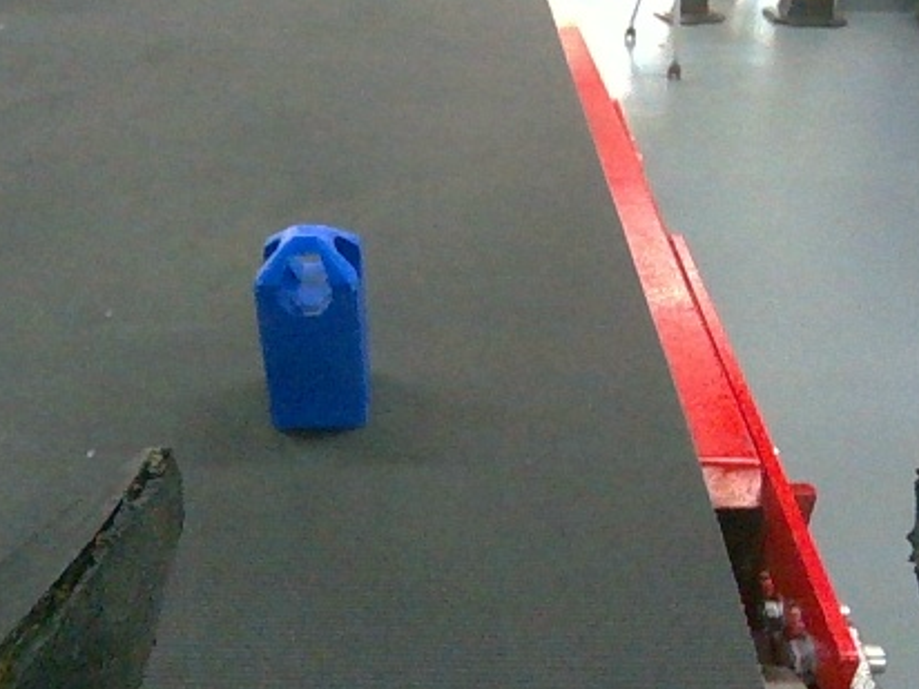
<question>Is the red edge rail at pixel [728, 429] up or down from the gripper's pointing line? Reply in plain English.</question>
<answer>In the tool frame, the vertical direction toward the red edge rail at pixel [728, 429] is down.</answer>
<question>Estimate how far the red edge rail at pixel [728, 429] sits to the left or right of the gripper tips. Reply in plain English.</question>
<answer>The lateral offset of the red edge rail at pixel [728, 429] from the gripper fingertips is 11.8 cm right.</answer>
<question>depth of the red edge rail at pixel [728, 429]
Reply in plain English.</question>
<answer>The scene depth at the red edge rail at pixel [728, 429] is 43.9 cm.</answer>
